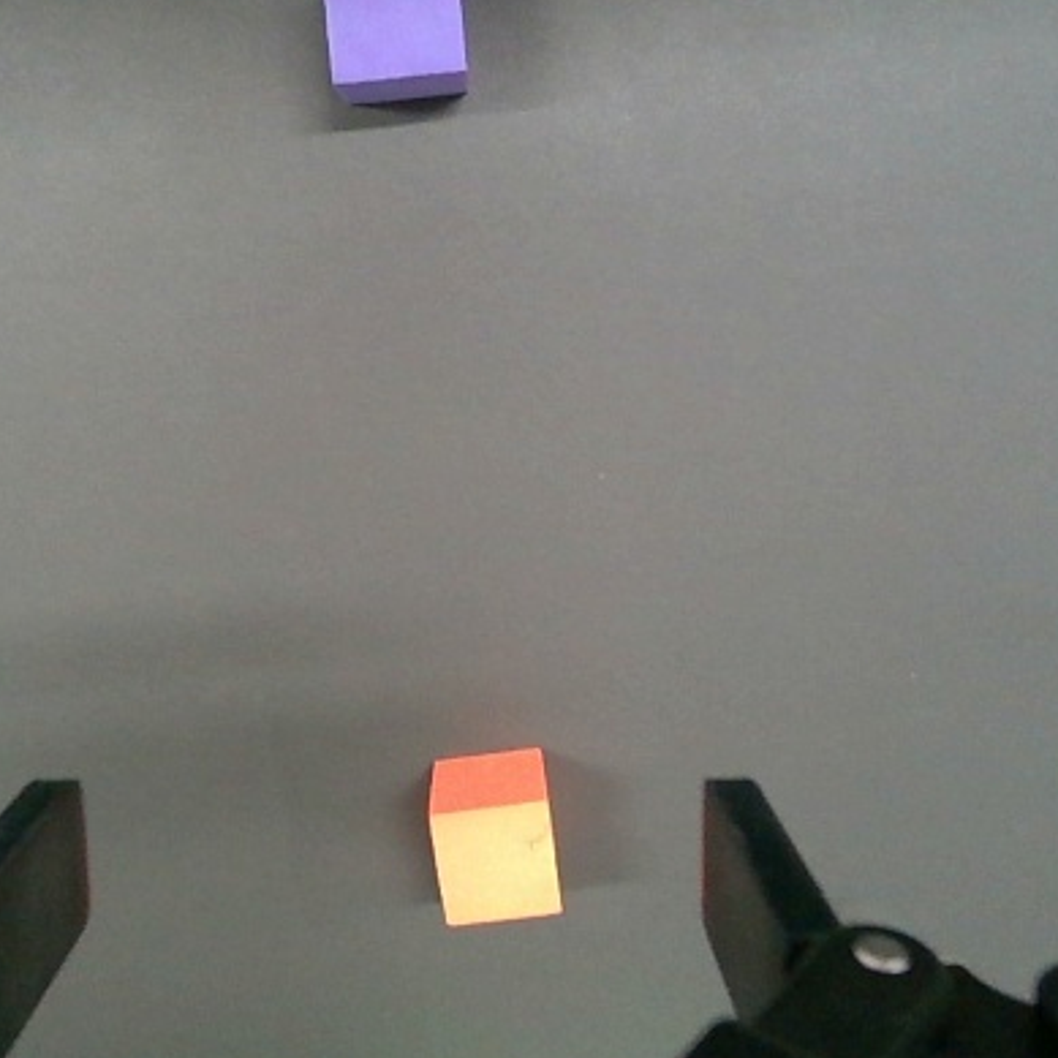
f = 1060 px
What is the distance between the camera and the purple block at (x=395, y=12)?
A. 244 mm
B. 480 mm
B.

Can you estimate how wide the orange block at (x=490, y=833) actually is?
A. 64 mm
B. 93 mm
A.

What depth does the camera see the orange block at (x=490, y=833) at?
A. 1109 mm
B. 536 mm
C. 259 mm
B.

